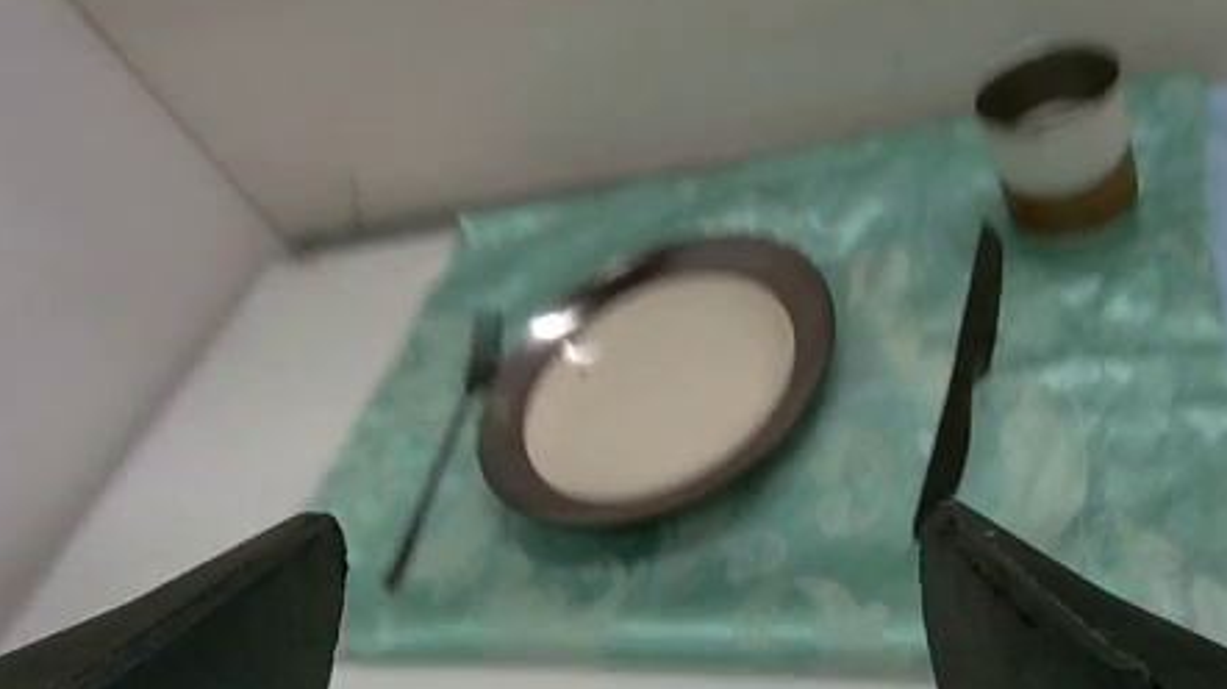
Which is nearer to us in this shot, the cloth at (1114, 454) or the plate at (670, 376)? the cloth
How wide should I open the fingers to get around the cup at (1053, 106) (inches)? approximately 2.6 in
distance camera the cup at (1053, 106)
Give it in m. approximately 0.573 m
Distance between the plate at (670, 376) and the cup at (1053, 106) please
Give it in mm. approximately 255 mm
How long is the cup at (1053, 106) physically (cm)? approximately 9.8 cm
